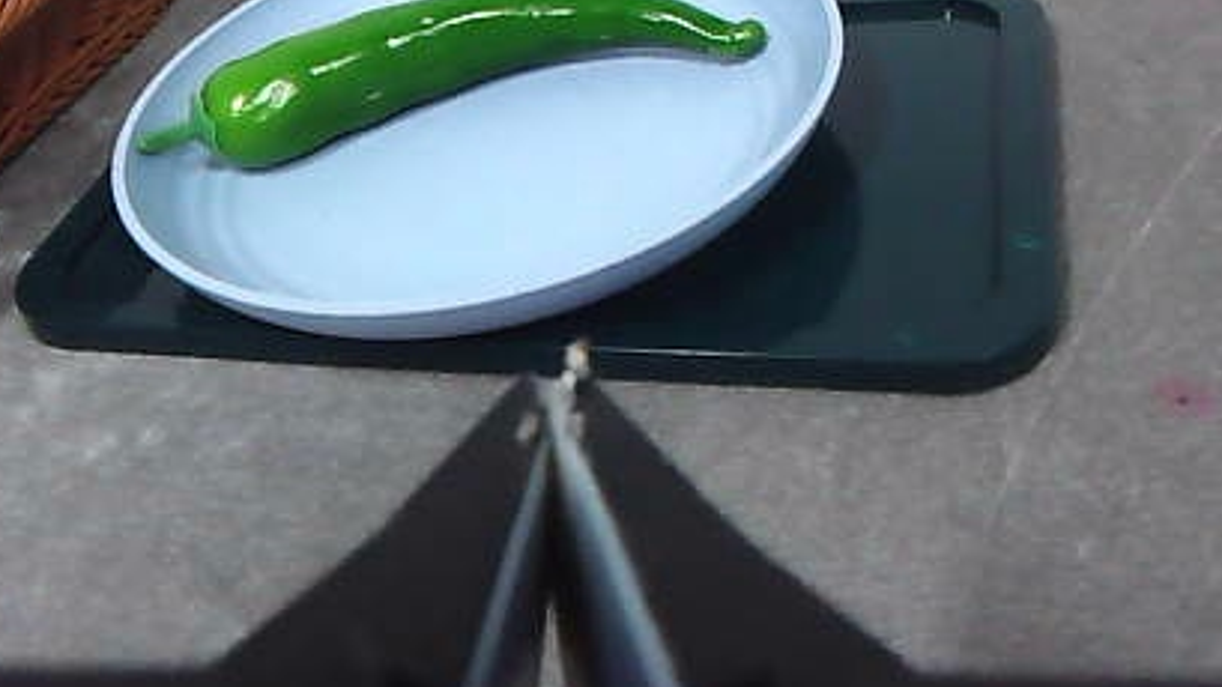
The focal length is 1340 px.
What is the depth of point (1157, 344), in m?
0.283
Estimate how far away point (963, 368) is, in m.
0.280
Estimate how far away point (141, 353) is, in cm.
34.3
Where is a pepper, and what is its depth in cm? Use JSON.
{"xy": [467, 55], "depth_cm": 39.6}
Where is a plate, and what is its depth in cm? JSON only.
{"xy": [560, 219], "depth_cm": 34.8}
